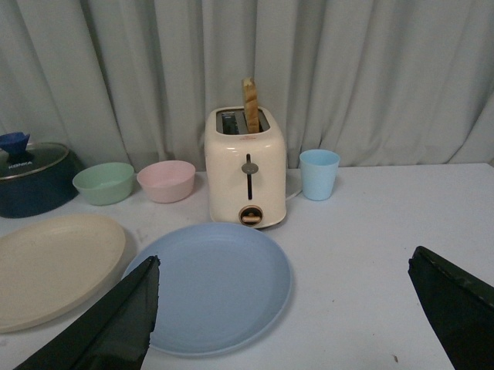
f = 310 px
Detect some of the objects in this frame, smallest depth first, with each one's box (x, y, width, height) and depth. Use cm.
- blue plate: [124, 223, 168, 134]; 42.4 cm
- cream toaster: [205, 106, 81, 122]; 45.8 cm
- beige plate: [0, 214, 126, 119]; 46.2 cm
- bread stick: [242, 77, 17, 56]; 52.8 cm
- dark blue pot: [0, 143, 83, 75]; 56.6 cm
- light blue cup: [299, 150, 41, 50]; 56.9 cm
- gray curtain: [0, 0, 494, 170]; 61.5 cm
- green bowl: [73, 163, 61, 43]; 68.5 cm
- pink bowl: [137, 160, 58, 43]; 69.4 cm

